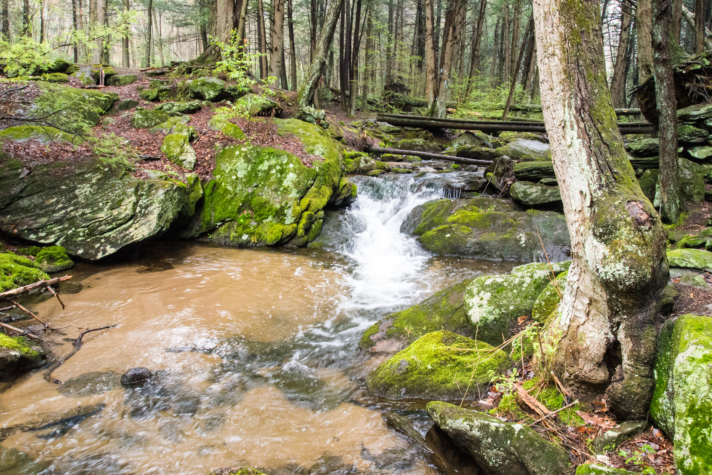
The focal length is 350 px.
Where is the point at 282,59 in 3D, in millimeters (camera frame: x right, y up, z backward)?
(-3825, 9320, -18109)

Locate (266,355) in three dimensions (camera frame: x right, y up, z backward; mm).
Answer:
(-1202, -1590, -4641)

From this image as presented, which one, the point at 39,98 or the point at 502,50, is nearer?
the point at 39,98

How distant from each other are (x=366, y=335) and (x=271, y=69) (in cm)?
1575

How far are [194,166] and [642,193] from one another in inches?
368

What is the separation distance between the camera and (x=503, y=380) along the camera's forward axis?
3.44 meters

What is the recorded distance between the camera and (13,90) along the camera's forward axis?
596 centimetres

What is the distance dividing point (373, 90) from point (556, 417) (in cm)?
2815

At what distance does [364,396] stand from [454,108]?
2174 centimetres

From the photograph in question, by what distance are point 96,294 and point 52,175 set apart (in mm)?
3379

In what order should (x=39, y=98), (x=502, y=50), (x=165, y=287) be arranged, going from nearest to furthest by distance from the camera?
(x=165, y=287)
(x=39, y=98)
(x=502, y=50)

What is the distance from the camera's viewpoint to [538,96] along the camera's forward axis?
2556cm

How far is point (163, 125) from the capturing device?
9.99 meters

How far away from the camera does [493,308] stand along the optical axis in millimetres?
4340

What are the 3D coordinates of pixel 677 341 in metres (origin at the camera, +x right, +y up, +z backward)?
(2.18, -0.70, -2.34)

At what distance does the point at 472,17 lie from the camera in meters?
33.0

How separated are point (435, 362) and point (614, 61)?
35.8 m

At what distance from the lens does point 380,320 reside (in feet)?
17.5

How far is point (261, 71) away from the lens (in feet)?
71.3

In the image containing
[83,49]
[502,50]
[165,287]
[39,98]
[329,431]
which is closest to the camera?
[329,431]

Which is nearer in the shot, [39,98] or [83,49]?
[39,98]

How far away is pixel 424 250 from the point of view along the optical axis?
358 inches

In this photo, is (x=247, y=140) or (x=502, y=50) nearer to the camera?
(x=247, y=140)
